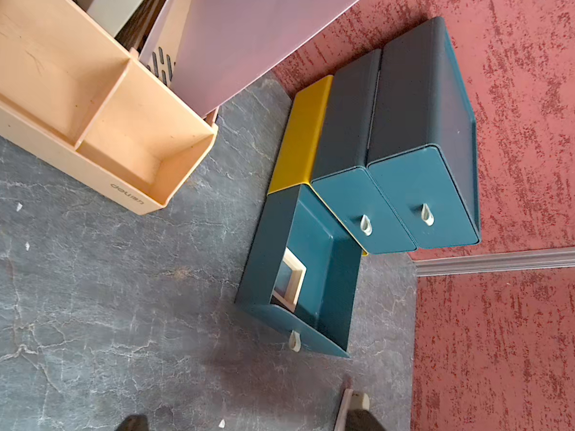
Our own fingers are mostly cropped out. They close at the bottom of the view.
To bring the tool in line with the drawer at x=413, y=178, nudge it right.
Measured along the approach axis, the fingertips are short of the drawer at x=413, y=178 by 29 cm.
